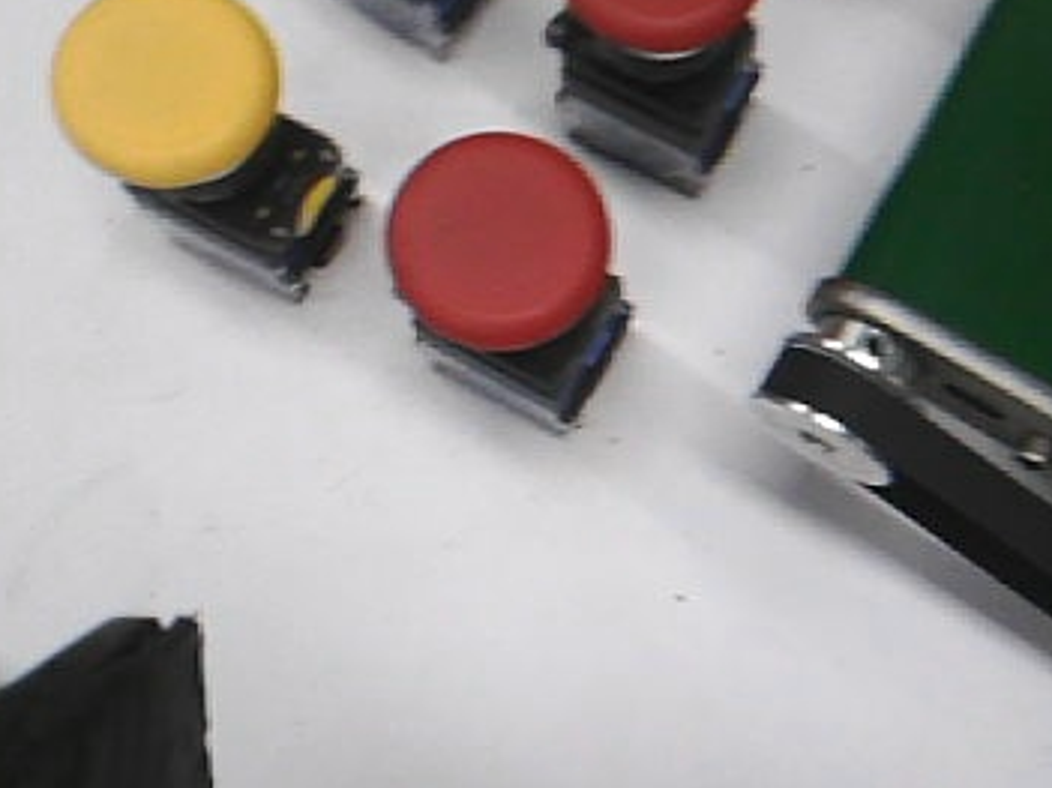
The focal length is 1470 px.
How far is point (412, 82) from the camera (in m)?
0.331
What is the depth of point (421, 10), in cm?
31.3
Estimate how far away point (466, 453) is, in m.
0.309
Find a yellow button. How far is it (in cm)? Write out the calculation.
Position in the image: (160, 67)
Endpoints: (52, 83), (277, 83)
Span in pixels = 277 − 52 = 225 px
Actual span ≈ 3.7 cm
Distance = focal length × actual span ÷ span in pixels = 1470 × 3.7 ÷ 225 = 24.2 cm
